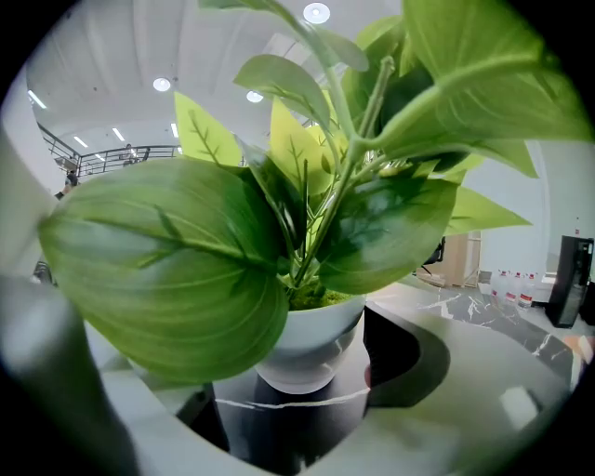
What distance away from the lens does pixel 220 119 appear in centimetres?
405.1

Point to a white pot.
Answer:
(312, 343)
